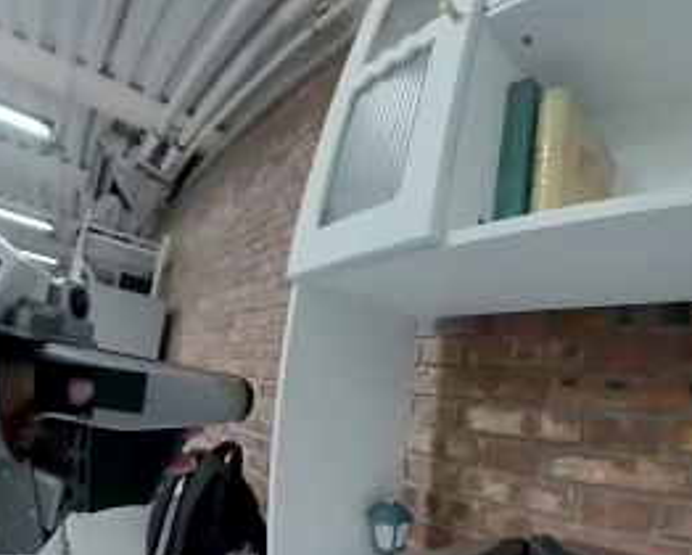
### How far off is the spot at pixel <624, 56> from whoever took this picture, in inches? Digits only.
17.1

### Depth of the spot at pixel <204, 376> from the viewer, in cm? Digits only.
20.9

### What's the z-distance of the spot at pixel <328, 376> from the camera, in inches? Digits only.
25.5

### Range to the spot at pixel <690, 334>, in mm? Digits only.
406

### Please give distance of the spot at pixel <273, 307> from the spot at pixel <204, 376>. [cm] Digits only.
128.4

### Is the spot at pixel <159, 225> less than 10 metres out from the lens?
Yes.

